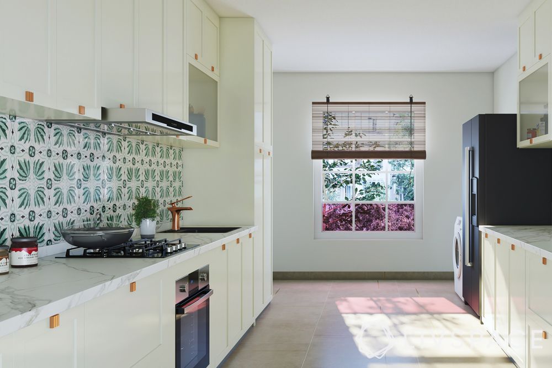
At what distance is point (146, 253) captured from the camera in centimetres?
239

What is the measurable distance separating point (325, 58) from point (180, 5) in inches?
109

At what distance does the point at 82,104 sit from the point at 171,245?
86 centimetres

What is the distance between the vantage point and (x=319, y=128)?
6.58 meters

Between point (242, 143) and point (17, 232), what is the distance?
229 cm

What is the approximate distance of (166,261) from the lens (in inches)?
89.3

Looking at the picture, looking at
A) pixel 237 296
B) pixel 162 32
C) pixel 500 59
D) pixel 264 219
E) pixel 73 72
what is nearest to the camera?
pixel 73 72

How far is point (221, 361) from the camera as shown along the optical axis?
327cm

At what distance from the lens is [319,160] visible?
263 inches

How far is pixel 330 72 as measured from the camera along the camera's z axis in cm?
657

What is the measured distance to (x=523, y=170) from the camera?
432 centimetres

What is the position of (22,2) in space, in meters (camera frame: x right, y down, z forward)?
(-0.87, -0.63, 1.74)

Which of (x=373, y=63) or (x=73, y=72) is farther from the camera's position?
(x=373, y=63)

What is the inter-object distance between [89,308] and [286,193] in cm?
499

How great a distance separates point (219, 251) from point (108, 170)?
84 cm

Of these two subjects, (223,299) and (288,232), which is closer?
(223,299)

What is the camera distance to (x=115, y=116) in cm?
233

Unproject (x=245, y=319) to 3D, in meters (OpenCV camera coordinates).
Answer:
(-0.24, 1.07, 3.96)

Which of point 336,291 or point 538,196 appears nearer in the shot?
point 538,196

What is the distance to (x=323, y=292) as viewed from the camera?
578 centimetres

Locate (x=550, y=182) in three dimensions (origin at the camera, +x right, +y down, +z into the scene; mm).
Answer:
(2327, -14, 4281)

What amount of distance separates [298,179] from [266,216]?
6.09 ft

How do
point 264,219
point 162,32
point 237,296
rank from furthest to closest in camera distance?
point 264,219 → point 237,296 → point 162,32
